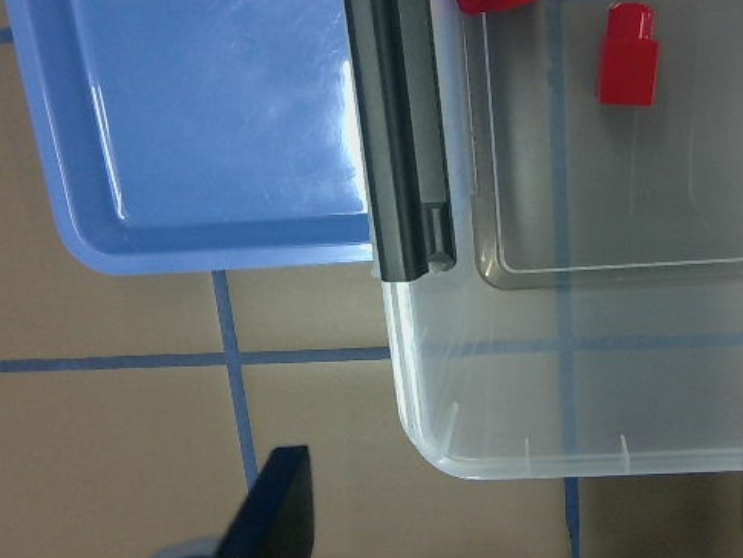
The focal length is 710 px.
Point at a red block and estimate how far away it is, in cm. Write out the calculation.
Position in the image: (628, 54)
Edge pixels: (624, 105), (635, 3)
Size in pixels = √((635 - 624)² + (105 - 3)²) = 103 px
Real size ≈ 5.8 cm
Distance = focal length · real size / size in pixels = 710 · 5.8 / 103 = 40.0 cm
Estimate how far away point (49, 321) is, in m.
0.515
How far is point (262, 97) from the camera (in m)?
0.461
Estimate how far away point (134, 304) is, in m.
0.507
